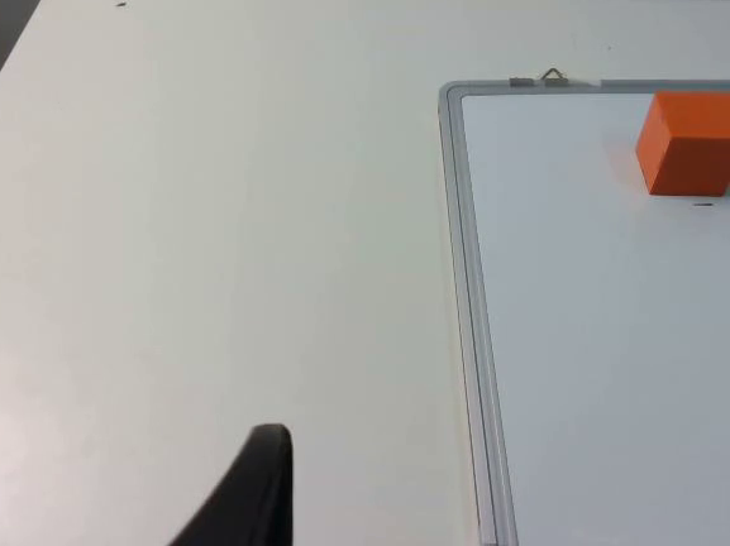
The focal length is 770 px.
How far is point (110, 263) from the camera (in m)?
0.508
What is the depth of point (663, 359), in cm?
44.6
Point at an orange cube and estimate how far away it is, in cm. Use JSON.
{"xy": [683, 147], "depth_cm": 49.8}
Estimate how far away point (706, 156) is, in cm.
50.1
